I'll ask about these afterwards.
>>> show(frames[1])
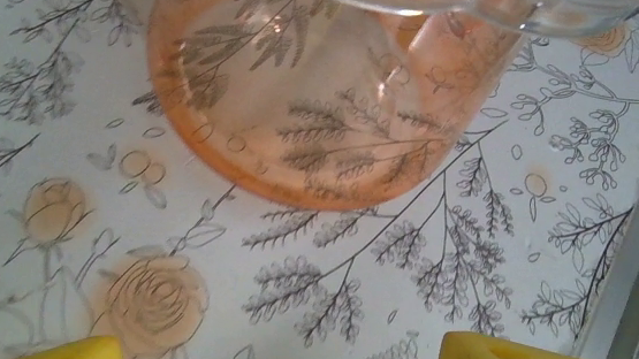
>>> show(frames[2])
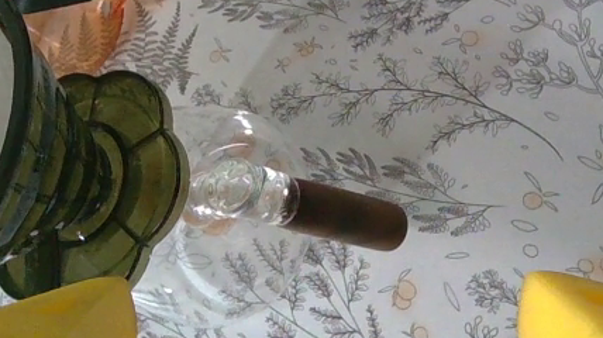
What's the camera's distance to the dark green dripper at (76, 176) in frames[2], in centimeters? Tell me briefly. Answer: 16.6 cm, roughly.
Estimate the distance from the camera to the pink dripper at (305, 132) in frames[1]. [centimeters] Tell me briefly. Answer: About 15.1 cm.
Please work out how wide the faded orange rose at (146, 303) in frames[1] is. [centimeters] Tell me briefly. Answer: 2.6 cm
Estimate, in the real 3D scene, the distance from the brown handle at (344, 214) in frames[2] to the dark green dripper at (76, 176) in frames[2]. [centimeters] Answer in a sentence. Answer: The distance is about 10.1 cm.
